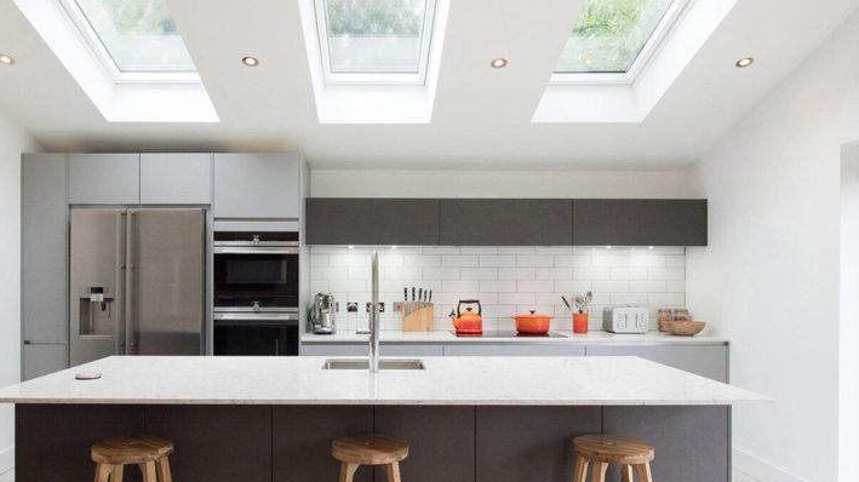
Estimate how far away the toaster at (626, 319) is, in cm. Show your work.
Opposite edges: (602, 319), (649, 319)
Actual size ≈ 36.9 cm
Size in pixels = 649 − 602 = 47 px
Focal length ≈ 670 px
Distance from the camera = focal length × actual size / size in pixels = 670 × 36.9 / 47 = 526.0 cm
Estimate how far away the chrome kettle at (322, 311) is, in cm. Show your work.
Opposite edges: (322, 292), (322, 334)
Actual size ≈ 33.1 cm
Size in pixels = 334 − 292 = 42 px
Distance from the camera = focal length × actual size / size in pixels = 670 × 33.1 / 42 = 528.0 cm
